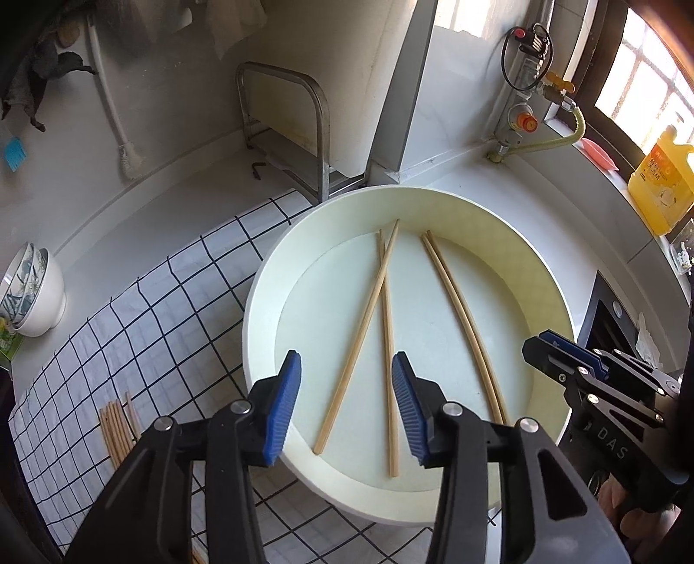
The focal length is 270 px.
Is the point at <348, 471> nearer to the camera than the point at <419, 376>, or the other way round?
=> The point at <348, 471> is nearer the lens.
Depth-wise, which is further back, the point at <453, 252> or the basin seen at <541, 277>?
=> The point at <453, 252> lies farther out.
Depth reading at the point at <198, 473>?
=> 0.176 m.
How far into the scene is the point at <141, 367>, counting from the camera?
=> 0.216 m or so.
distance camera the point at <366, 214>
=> Approximately 0.259 m.
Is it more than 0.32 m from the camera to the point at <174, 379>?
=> Nope.
